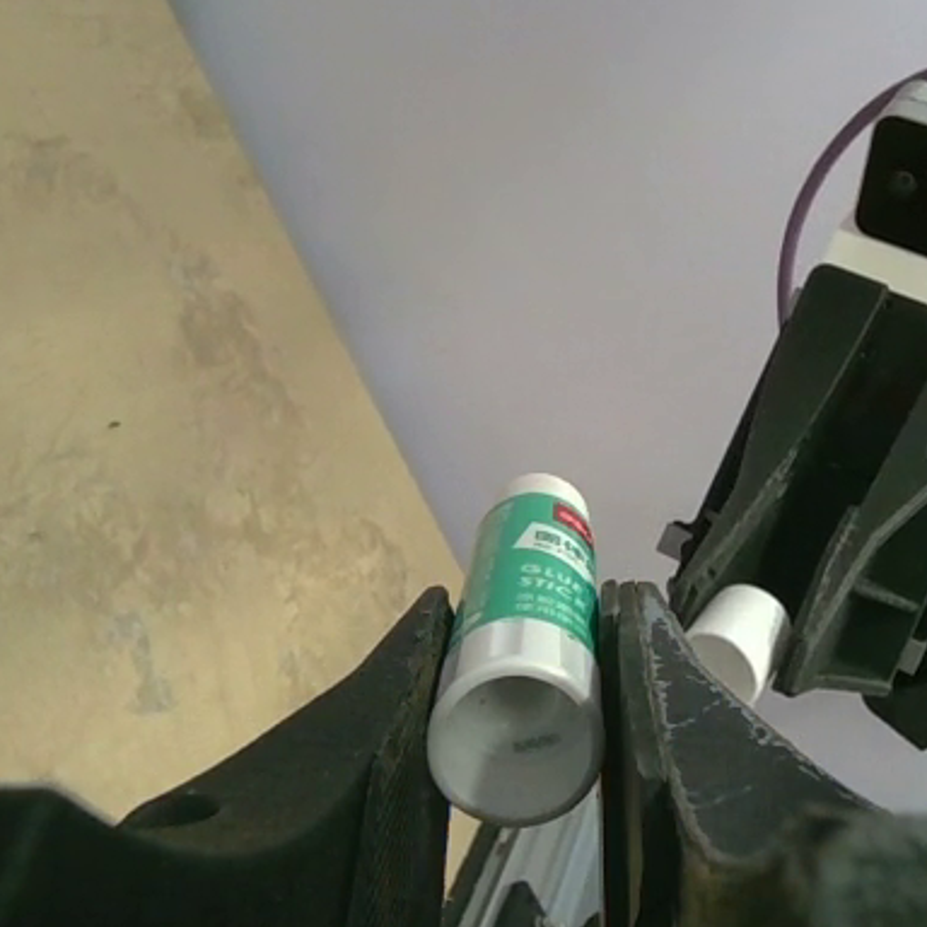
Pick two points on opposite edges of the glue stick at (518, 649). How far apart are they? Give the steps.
Physical span ≈ 1.6 cm
Edge pixels: (450, 649), (592, 649)
Span in pixels = 592 - 450 = 142 px
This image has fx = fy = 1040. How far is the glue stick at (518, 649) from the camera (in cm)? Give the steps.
Distance = focal length · physical span / span in pixels = 1040 · 1.6 / 142 = 11.7 cm
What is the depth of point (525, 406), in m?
0.865
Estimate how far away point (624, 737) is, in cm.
8.9
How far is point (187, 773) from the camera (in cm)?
53.6
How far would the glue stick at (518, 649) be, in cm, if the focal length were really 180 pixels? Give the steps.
Distance = focal length · physical span / span in pixels = 180 · 1.6 / 142 = 2.0 cm
